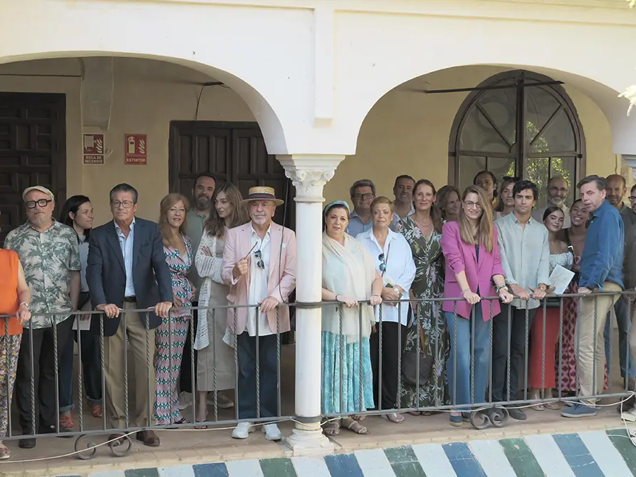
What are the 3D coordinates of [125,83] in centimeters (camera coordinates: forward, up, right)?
(923, 150, -186)

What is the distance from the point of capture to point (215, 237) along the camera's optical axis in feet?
22.8

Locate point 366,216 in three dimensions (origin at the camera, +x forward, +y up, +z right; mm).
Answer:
(7740, 176, 388)

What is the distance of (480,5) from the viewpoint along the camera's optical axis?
6.78m

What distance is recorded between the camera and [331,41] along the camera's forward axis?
6.46 meters

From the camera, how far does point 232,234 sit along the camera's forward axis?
22.0 ft

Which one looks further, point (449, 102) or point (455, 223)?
point (449, 102)

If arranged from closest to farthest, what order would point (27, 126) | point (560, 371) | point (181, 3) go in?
point (181, 3), point (560, 371), point (27, 126)

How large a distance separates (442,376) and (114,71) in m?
4.30

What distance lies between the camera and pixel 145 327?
21.4 feet

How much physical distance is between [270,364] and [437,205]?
195 cm

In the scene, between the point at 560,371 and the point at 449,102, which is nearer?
the point at 560,371

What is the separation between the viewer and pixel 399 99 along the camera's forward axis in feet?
33.9

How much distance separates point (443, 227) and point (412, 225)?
277mm

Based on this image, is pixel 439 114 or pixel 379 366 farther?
pixel 439 114

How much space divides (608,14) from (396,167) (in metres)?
3.61

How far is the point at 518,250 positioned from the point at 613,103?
1.35 m

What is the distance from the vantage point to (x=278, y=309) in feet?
22.2

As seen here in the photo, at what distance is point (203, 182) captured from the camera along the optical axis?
779 centimetres

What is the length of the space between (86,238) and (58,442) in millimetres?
1461

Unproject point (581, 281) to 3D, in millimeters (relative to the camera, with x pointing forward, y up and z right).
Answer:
(7481, -332, 2025)

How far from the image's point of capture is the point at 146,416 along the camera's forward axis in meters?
6.65

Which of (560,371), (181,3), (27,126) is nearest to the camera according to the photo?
(181,3)
